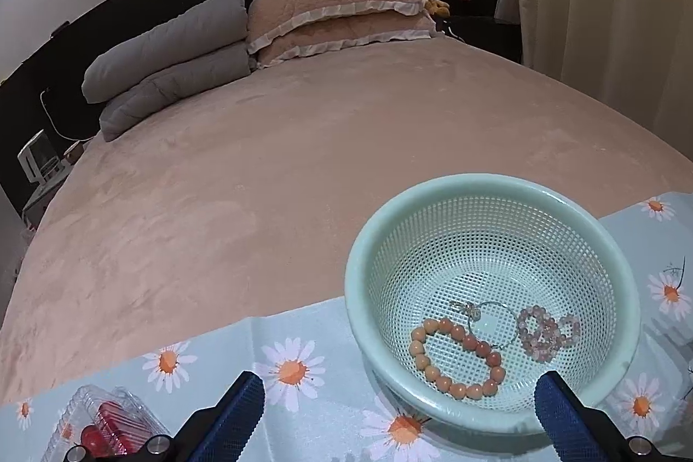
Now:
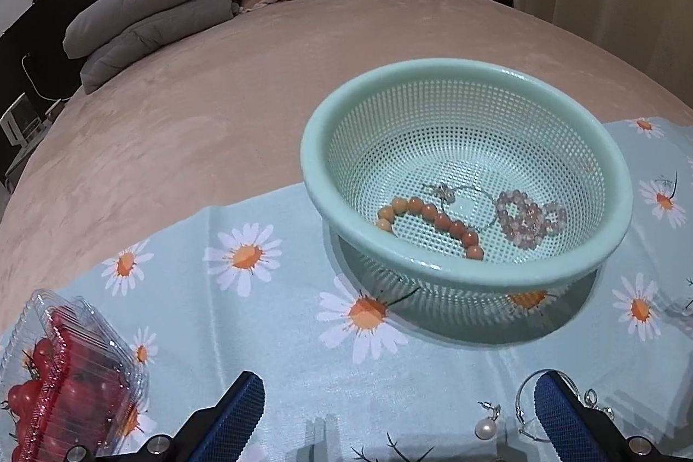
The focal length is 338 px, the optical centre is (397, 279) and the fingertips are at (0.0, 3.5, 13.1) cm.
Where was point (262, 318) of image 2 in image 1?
[311, 432]
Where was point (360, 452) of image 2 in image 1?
out of view
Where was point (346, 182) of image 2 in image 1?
[381, 304]
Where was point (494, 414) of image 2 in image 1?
out of view
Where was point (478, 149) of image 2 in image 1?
[500, 258]
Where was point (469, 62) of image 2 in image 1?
[492, 177]
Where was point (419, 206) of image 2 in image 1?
[448, 327]
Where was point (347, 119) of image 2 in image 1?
[383, 247]
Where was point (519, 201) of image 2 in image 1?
[538, 315]
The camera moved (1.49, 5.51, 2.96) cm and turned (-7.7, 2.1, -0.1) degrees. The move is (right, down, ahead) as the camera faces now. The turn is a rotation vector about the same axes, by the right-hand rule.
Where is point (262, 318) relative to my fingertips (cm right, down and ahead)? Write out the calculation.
Match in image 1: (311, 432)
Lens distortion: too large to triangulate
Estimated depth: about 20.1 cm
Right of the camera: about -8.6 cm
Down from the camera: about 2.5 cm
From the fingertips = (right, down, depth) - fingertips = (-8.6, 2.5, 20.1) - (0.0, 3.5, 13.1) = (-8.6, -1.0, 7.0) cm
Is that point where the fingertips would close? no
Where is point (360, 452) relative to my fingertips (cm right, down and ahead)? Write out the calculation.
Match in image 1: out of view, so can't triangulate
Estimated depth: about 16.4 cm
Right of the camera: about -2.0 cm
Down from the camera: about 9.3 cm
From the fingertips = (right, down, depth) - fingertips = (-2.0, 9.3, 16.4) - (0.0, 3.5, 13.1) = (-2.0, 5.8, 3.3) cm
Is that point where the fingertips would close? no
